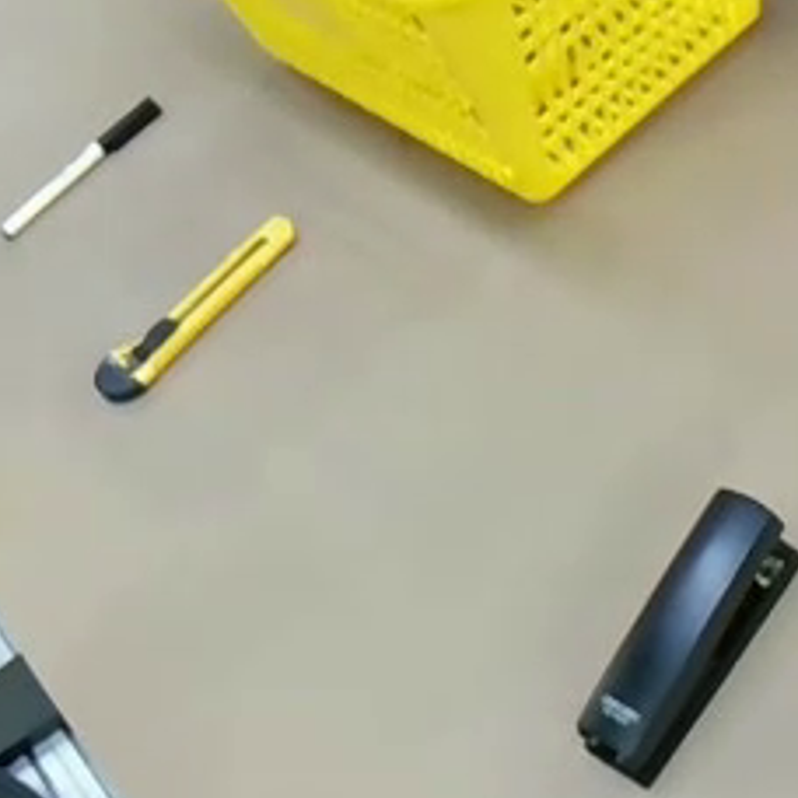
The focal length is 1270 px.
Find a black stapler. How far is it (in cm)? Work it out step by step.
Position in the image: (736, 561)
Edges: (604, 761), (769, 513)
Span in pixels = sqrt((769 - 604)^2 + (761 - 513)^2) = 298 px
Actual span: about 11.5 cm
Depth = focal length * actual span / span in pixels = 1270 * 11.5 / 298 = 49.0 cm
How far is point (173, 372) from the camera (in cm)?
69.6
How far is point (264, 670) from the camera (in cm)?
57.9
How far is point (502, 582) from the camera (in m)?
0.567
